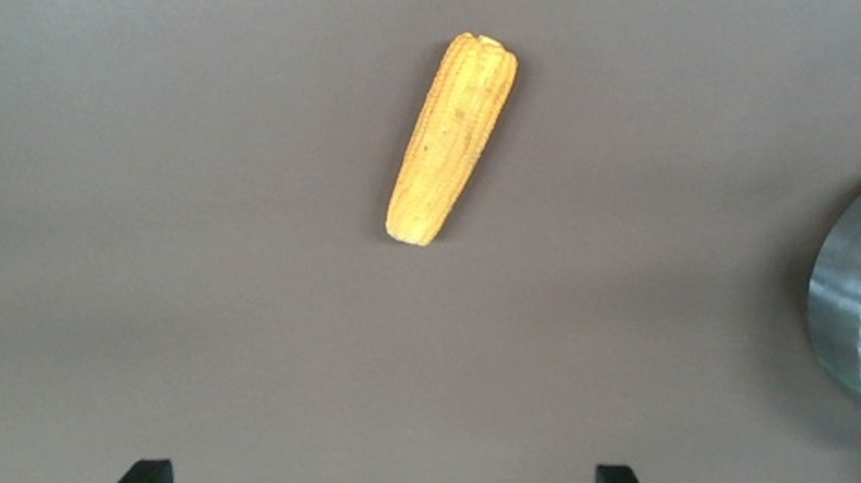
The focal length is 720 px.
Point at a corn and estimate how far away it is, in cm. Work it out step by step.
Pixel: (476, 72)
Endpoints: (404, 242), (491, 39)
Apparent size = sqrt((491 - 404)^2 + (242 - 39)^2) = 221 px
Real size ≈ 15.6 cm
Depth = focal length * real size / apparent size = 720 * 15.6 / 221 = 50.8 cm
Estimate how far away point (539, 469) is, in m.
0.612
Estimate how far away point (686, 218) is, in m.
0.552
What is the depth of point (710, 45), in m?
0.517
